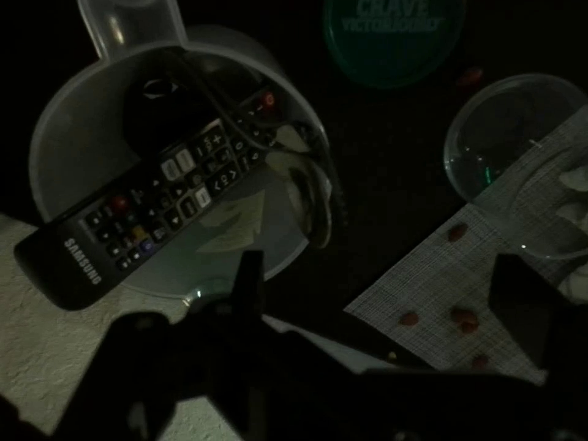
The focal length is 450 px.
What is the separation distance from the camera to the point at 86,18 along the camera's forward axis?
0.161 metres

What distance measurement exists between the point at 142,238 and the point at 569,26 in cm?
28.1

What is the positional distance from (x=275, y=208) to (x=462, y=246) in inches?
7.33

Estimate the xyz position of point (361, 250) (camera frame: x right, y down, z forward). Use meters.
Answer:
(0.054, 0.024, 0.364)

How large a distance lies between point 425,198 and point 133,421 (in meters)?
0.295

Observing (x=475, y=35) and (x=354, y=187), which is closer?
(x=475, y=35)

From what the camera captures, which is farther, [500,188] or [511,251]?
[511,251]

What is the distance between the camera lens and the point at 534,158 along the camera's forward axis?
1.061 feet

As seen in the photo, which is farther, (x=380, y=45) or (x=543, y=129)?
(x=543, y=129)

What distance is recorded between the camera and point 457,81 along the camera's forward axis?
0.293 m

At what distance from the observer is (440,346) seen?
0.424 m

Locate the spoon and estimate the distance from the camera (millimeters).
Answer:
(307,190), 206 millimeters

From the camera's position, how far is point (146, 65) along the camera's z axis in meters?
0.243

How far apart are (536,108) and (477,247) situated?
12.1cm

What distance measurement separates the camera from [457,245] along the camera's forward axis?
1.194ft

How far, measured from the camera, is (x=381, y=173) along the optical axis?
329mm

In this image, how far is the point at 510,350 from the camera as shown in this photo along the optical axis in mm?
430

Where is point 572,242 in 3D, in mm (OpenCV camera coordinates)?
(226, 18, 366)
